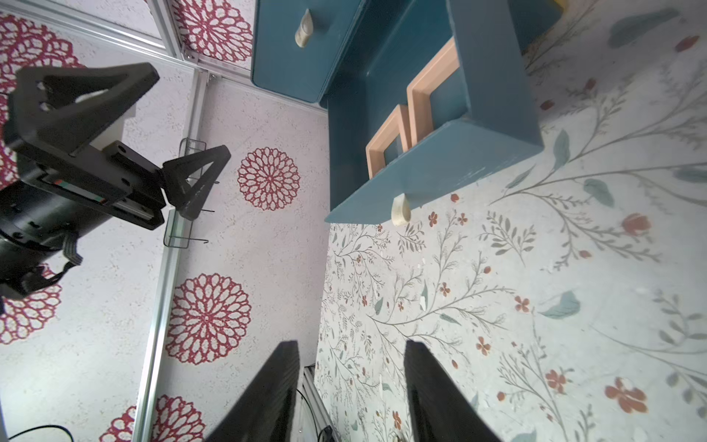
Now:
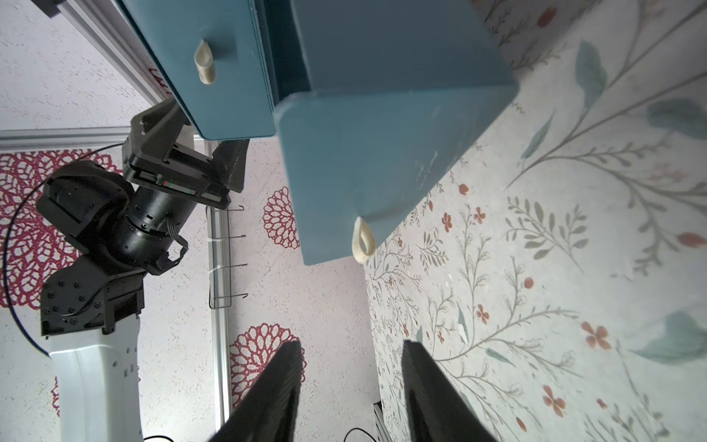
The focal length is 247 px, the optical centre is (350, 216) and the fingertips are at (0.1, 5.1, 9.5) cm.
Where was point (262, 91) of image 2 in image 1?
[327, 66]
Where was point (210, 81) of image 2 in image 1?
[302, 45]
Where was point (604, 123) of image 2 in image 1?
[561, 181]
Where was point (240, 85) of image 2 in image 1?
[313, 54]
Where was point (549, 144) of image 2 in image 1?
[526, 184]
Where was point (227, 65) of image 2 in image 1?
[315, 38]
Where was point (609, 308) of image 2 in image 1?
[534, 288]
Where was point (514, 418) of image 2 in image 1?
[450, 360]
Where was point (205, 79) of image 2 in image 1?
[300, 42]
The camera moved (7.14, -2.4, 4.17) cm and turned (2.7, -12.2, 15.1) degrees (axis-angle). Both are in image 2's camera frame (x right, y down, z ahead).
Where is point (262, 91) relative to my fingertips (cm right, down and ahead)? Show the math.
Same point in image 1: (327, 66)
Lens distortion: small
Corrected for the turn = (327, 66) rotated by (-2.7, 12.2, -15.1) degrees = (344, 87)
Disparity in x = 344 − 262 = 82 px
Pixels from centre = 344 − 350 = -6 px
Depth = (focal length × move right − pixels from centre × move ahead) ÷ disparity = (247 × 7.14 − (-6) × 4.17) ÷ 82 = (1763.58 − (-25.02)) ÷ 82 = 1788.6 ÷ 82 = 21.8 cm
Right of the camera ≈ -7.7 cm
Down from the camera ≈ -10.2 cm
Offset = (right, down, depth) − fingertips = (-7.7, -10.2, 21.8) − (0.1, 5.1, 9.5) = (-7.8, -15.3, 12.3) cm
Between the fingers? no
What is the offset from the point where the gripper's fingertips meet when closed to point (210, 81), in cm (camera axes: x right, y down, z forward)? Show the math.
Same point in image 1: (302, 45)
Lens distortion: small
Corrected for the turn = (302, 45) rotated by (-2.7, 12.2, -15.1) degrees = (317, 78)
Disparity in x = 317 − 210 = 107 px
Pixels from centre = 317 − 350 = -33 px
Depth = (focal length × move right − pixels from centre × move ahead) ÷ disparity = (247 × 7.14 − (-33) × 4.17) ÷ 107 = (1763.58 − (-137.61)) ÷ 107 = 1901.19 ÷ 107 = 17.8 cm
Right of the camera ≈ -10.1 cm
Down from the camera ≈ -9.1 cm
Offset = (right, down, depth) − fingertips = (-10.1, -9.1, 17.8) − (0.1, 5.1, 9.5) = (-10.2, -14.2, 8.3) cm
Between the fingers? no
